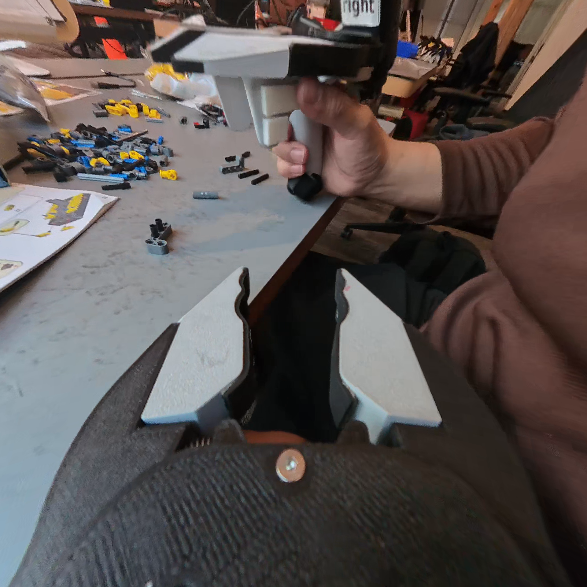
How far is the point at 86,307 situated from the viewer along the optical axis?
14.6 cm

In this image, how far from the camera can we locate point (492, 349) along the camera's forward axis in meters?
0.15

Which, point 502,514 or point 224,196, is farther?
point 224,196

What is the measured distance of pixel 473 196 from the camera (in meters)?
0.27

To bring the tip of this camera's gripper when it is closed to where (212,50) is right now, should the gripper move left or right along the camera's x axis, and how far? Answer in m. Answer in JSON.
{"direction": "left", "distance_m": 0.043}

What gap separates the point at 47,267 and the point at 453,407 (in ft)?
0.75

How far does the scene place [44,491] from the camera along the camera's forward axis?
91 millimetres

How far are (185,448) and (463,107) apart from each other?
1.54m

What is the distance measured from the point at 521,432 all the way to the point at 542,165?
17.3 cm

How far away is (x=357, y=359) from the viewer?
0.08m

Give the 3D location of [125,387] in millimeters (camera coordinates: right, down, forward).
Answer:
(-47, 26, 69)

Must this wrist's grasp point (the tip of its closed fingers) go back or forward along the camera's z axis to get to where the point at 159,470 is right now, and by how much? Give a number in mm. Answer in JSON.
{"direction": "back", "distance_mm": 103}

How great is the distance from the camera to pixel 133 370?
0.07 metres

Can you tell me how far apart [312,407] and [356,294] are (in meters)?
0.14

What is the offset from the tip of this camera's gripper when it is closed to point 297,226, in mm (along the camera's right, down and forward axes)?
(4, -49, 83)

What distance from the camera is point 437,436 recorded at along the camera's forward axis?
5.8cm

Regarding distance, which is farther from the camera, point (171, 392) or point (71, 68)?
point (71, 68)

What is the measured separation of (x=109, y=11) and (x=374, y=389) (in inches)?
93.11

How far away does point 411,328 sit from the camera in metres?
0.09

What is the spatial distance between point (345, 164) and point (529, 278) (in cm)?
16.8

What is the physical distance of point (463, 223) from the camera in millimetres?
305

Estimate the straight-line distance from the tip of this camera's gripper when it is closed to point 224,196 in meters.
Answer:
0.15

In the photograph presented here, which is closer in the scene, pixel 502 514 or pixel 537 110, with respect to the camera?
pixel 502 514

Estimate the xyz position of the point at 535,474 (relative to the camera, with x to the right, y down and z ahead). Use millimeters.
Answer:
(113, 85, 115)

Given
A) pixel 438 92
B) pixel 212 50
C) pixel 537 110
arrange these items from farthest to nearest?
pixel 438 92 → pixel 537 110 → pixel 212 50

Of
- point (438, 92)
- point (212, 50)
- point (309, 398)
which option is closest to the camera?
point (212, 50)

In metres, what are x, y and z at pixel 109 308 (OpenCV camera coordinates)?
(-0.110, 0.009, 0.147)
